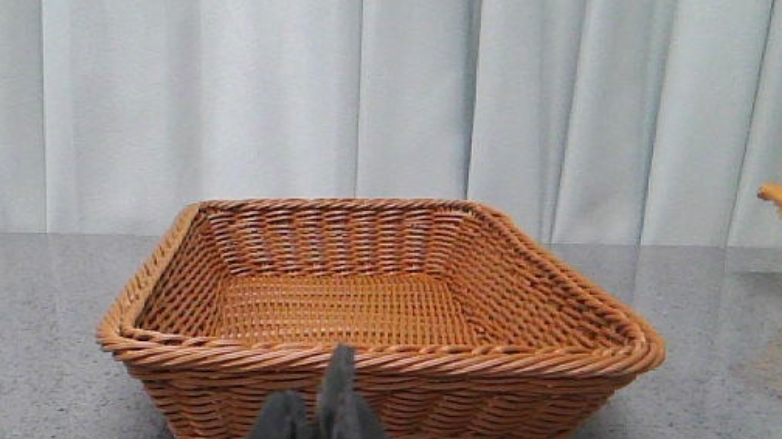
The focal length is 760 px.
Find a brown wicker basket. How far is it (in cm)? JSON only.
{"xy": [487, 360], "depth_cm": 29.9}
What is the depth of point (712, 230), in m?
0.815
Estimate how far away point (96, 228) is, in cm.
79.3
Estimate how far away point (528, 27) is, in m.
0.741
